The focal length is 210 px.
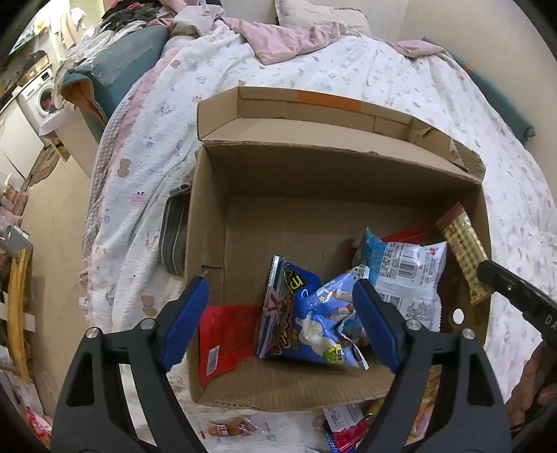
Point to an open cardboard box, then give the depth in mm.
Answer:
(334, 153), 144 mm

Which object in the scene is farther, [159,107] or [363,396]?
[159,107]

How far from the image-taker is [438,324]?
14.6 cm

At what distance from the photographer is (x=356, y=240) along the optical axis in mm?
234

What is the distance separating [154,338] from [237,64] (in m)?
0.583

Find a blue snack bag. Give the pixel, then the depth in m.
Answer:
(324,321), 0.156 m

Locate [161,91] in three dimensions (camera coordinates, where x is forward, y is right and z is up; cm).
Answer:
(27.7, -20.5, 22.9)

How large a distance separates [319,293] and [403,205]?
6.66 inches

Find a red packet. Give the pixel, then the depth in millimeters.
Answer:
(223, 335), 143 millimeters

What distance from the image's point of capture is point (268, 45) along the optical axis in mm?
499

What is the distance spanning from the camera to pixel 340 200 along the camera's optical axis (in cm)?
23.9

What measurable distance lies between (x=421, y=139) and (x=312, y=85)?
28.6cm

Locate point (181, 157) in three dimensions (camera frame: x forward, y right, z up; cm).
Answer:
(30.5, -15.6, 10.5)

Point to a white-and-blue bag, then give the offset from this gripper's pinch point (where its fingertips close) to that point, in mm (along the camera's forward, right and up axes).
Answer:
(407, 272), offset (29, 111, -7)

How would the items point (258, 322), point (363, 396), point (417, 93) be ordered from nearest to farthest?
point (363, 396), point (258, 322), point (417, 93)

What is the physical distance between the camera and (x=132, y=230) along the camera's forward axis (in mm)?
241

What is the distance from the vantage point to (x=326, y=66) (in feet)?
1.579

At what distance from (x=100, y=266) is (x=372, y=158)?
1.098ft

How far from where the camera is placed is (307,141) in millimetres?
145

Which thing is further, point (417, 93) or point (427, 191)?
point (417, 93)

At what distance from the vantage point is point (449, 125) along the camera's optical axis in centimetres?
39.8
